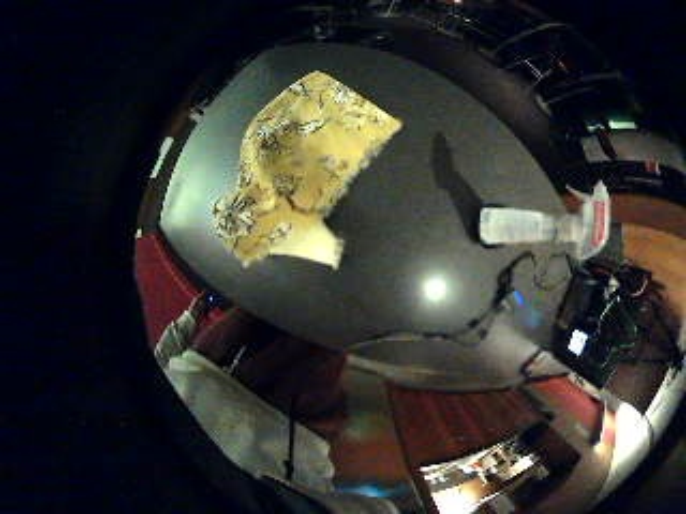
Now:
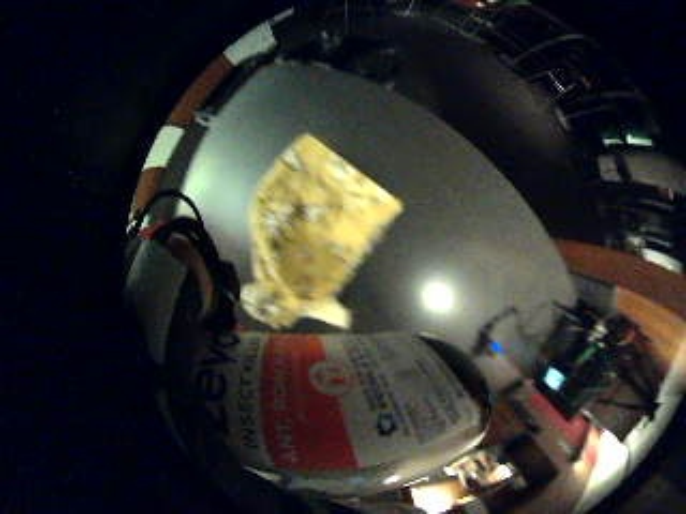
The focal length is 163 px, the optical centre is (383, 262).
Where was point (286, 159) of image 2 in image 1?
[291, 87]
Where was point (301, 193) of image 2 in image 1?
[300, 113]
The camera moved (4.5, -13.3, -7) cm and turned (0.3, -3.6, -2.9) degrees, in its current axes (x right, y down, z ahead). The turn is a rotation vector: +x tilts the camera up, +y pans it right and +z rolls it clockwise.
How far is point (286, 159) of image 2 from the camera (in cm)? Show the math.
Same point in image 1: (291, 87)
Lens distortion: too large to triangulate
Depth ≈ 24.8 cm
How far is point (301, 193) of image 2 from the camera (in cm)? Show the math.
Same point in image 1: (300, 113)
Lens distortion: too large to triangulate
Depth ≈ 26.5 cm
